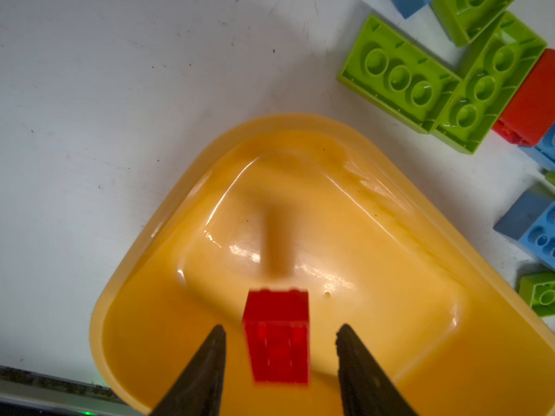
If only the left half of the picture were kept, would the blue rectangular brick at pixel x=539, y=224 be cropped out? yes
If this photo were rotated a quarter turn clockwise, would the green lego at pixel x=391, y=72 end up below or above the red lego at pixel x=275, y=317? below
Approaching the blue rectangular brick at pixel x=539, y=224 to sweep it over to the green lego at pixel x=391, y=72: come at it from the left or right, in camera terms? right
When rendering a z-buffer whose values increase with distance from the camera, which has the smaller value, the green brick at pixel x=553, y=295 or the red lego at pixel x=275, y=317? the red lego
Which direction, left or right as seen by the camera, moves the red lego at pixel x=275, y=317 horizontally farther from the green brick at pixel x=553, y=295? left
